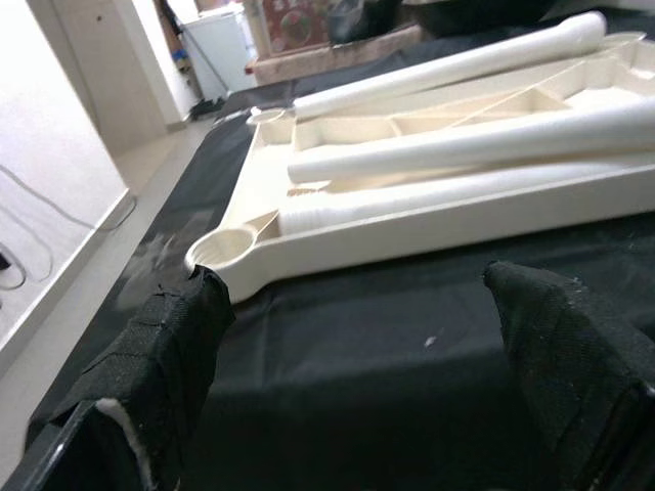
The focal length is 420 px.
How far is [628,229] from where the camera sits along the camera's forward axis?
265 mm

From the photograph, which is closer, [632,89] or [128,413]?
[128,413]

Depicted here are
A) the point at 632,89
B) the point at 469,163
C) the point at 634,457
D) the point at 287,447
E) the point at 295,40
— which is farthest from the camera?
the point at 295,40

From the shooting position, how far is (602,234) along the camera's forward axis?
26.6 cm

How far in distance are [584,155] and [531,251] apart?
0.071 m

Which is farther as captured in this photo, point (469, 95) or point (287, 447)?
point (469, 95)

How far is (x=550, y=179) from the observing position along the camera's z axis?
0.265m

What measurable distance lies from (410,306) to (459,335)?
34 mm

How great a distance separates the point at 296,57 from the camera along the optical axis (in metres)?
1.155

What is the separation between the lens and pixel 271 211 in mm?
290

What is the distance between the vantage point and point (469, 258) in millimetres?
274

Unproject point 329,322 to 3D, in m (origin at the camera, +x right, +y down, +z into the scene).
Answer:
(-0.002, 0.047, 0.253)

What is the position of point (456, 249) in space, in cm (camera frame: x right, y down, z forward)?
(8.4, 0.3, 28.4)

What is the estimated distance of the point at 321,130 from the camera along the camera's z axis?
49.8 centimetres

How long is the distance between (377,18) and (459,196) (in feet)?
3.460

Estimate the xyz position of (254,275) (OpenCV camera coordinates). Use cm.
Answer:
(-5.0, 2.0, 26.5)

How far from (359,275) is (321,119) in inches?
10.87

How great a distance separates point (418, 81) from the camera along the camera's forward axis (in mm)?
488

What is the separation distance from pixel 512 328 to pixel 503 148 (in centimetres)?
21.6

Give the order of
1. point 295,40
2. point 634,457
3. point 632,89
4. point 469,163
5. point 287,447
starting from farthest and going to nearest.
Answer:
point 295,40 > point 632,89 > point 469,163 > point 287,447 > point 634,457

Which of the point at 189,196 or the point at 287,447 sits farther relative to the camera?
the point at 189,196

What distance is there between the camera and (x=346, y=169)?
12.26 inches
